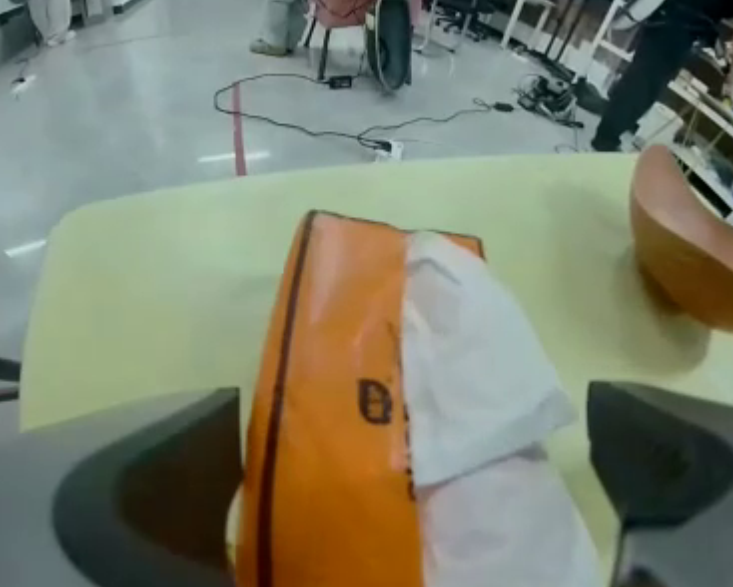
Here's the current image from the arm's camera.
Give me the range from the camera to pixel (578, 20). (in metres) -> 1.944
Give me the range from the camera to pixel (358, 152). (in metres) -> 0.978
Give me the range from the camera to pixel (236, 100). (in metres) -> 1.082
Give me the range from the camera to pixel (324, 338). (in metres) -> 0.100
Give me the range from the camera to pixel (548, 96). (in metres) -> 1.557
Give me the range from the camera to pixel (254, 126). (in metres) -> 0.993
